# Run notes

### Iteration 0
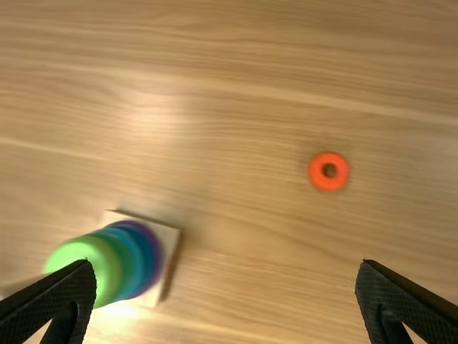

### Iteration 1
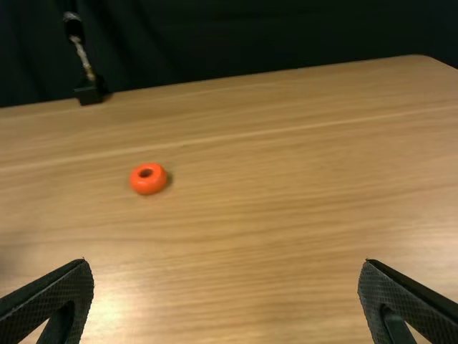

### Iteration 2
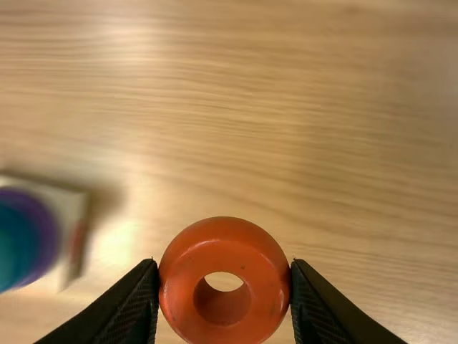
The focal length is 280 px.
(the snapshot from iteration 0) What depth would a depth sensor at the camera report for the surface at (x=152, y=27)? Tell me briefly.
353 millimeters, roughly.
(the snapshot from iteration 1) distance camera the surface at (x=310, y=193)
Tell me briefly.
Approximately 304 millimeters.
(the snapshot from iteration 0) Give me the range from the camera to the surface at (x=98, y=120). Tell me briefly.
Roughly 339 millimeters from the viewpoint.
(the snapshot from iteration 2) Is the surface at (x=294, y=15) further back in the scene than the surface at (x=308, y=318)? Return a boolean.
true
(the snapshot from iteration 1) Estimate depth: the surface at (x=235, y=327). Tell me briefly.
Approximately 207 millimeters.
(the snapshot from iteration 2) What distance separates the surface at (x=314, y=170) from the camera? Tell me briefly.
Somewhere near 224 millimeters.
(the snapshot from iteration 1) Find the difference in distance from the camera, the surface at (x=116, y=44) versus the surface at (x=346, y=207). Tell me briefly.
It's 361 millimeters farther away.
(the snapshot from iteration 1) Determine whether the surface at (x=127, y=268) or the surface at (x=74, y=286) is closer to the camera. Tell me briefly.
The surface at (x=74, y=286), by the look of it.
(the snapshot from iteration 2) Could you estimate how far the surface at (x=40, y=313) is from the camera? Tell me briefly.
250 millimeters or so.
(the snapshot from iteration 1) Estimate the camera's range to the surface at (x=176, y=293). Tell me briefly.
Roughly 232 millimeters.
